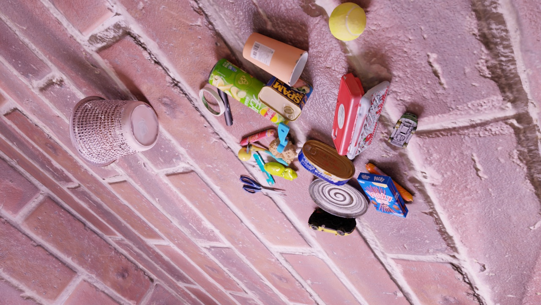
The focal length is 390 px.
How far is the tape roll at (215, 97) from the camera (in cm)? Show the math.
Edges: (202, 87), (221, 115)
True size across the line of sight ≈ 8.9 cm
Size in the image = √((221 - 202)² + (115 - 87)²) = 34 px
Depth = focal length × true size / size in the image = 390 × 8.9 / 34 = 102.1 cm
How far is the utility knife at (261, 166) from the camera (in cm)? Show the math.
Edges: (255, 151), (273, 184)
True size across the line of sight ≈ 11.6 cm
Size in the image = √((273 - 255)² + (184 - 151)²) = 38 px
Depth = focal length × true size / size in the image = 390 × 11.6 / 38 = 119.1 cm
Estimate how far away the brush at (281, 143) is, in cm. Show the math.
Edges: (288, 126), (273, 157)
True size across the line of sight ≈ 8.7 cm
Size in the image = √((288 - 273)² + (157 - 126)²) = 34 px
Depth = focal length × true size / size in the image = 390 × 8.7 / 34 = 99.8 cm
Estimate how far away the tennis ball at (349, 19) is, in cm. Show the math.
Edges: (347, 2), (347, 41)
True size across the line of sight ≈ 6.9 cm
Size in the image = 41 - 2 = 39 px
Depth = focal length × true size / size in the image = 390 × 6.9 / 39 = 69.0 cm
